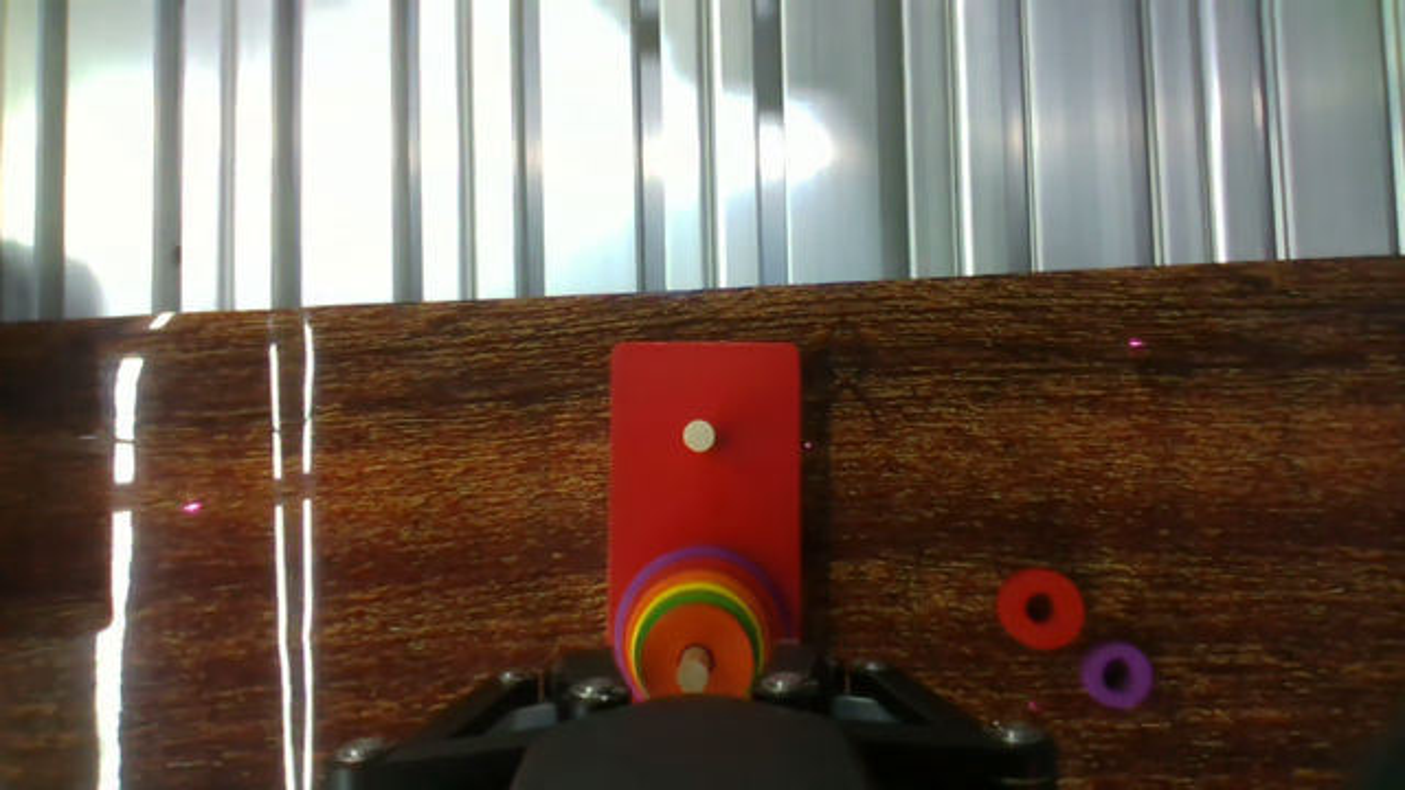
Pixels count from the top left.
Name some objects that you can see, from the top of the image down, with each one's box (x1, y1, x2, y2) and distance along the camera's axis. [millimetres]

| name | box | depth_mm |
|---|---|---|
| red peg board | [608, 342, 801, 625] | 308 |
| red ring | [997, 568, 1084, 650] | 303 |
| orange ring | [639, 603, 755, 698] | 263 |
| purple ring | [1080, 643, 1153, 709] | 302 |

